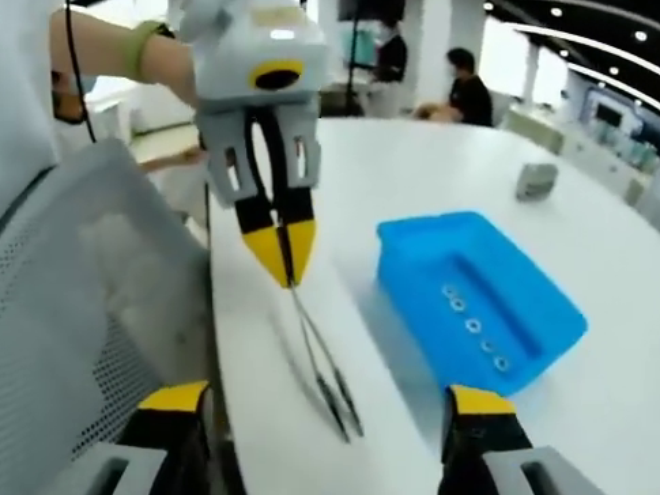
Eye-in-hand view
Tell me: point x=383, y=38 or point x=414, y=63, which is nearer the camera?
Point x=383, y=38
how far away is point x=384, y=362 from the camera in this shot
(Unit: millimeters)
196mm
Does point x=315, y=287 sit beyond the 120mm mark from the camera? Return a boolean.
True
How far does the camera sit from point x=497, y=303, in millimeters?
235mm
